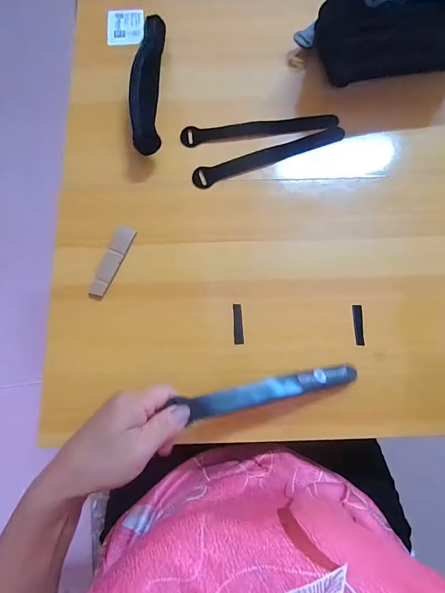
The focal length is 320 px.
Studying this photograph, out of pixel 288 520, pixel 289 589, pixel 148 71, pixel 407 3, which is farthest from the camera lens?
pixel 148 71

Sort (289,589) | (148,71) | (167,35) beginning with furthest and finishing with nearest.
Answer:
(167,35), (148,71), (289,589)

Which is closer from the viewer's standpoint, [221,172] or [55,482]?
[55,482]

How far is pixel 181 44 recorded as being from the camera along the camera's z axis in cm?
45.5

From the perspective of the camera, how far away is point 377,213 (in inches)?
16.02

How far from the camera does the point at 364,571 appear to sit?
0.185 metres

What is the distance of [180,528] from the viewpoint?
221 mm

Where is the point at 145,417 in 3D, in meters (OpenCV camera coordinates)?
(-0.064, 0.100, 0.268)

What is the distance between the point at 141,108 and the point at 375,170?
291mm

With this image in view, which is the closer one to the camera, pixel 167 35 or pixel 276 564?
pixel 276 564

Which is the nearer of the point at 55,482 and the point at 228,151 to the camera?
the point at 55,482

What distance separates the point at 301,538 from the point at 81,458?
16.4cm

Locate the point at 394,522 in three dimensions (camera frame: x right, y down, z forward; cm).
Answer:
(21.7, 28.7, 41.0)

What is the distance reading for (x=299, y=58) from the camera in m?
0.446

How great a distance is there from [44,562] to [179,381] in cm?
21.8

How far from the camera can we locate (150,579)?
0.636ft

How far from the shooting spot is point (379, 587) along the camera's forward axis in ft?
0.577

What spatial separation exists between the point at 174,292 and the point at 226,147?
0.642ft

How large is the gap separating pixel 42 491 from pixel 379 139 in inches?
19.72

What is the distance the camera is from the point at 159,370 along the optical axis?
419 mm

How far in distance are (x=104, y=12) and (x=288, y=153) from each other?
323mm

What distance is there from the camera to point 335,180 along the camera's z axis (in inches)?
15.58

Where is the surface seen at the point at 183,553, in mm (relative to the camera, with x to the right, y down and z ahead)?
(-24, 162, 204)
